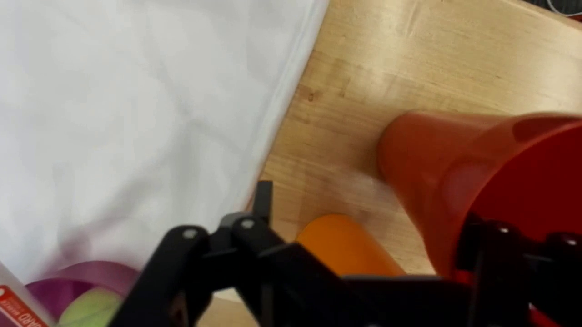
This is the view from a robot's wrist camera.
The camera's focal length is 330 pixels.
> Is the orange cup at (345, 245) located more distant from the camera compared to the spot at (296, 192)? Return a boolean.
false
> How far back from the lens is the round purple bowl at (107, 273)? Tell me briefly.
The camera is 23.8 cm from the round purple bowl at (107, 273).
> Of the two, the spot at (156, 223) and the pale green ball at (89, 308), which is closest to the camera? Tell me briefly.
The pale green ball at (89, 308) is the nearer one.
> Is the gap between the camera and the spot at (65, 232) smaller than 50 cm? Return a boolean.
true
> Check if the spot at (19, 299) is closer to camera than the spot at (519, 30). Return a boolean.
true
